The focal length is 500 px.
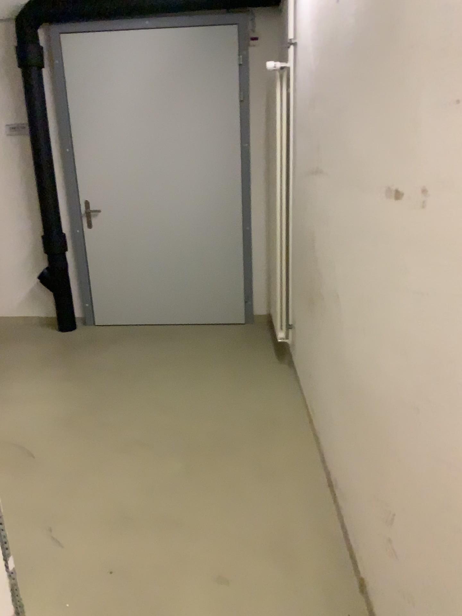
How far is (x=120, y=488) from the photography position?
230 cm

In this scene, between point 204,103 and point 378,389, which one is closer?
point 378,389

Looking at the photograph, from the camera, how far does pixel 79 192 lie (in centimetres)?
418

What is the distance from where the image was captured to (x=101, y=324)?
176 inches

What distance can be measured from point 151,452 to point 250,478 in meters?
0.55

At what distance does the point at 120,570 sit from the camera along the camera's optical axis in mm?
1843

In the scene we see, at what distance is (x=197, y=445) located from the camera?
2633 millimetres

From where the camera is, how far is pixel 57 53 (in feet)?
12.6

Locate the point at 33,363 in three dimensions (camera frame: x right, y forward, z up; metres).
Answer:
(-1.46, 3.76, -0.46)

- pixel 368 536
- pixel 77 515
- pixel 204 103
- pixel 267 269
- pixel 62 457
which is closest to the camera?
pixel 368 536

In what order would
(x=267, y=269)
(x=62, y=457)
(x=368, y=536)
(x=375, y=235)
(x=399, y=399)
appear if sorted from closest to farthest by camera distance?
(x=399, y=399) < (x=375, y=235) < (x=368, y=536) < (x=62, y=457) < (x=267, y=269)

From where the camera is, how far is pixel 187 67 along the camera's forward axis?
3832 mm

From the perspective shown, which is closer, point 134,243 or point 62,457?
point 62,457

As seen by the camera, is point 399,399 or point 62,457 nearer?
point 399,399

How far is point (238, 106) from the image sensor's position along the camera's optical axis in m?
3.90

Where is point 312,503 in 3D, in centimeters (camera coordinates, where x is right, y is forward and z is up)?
(36, 216, -86)

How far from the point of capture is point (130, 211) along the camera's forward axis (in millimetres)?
4188

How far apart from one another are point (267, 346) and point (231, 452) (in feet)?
4.79

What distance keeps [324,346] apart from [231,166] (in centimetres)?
218

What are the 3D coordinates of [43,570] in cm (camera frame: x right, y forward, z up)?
(-68, 184, -98)

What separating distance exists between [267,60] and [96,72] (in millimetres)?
1312

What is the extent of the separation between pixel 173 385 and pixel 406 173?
2.45 m

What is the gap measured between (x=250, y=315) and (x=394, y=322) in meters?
3.12
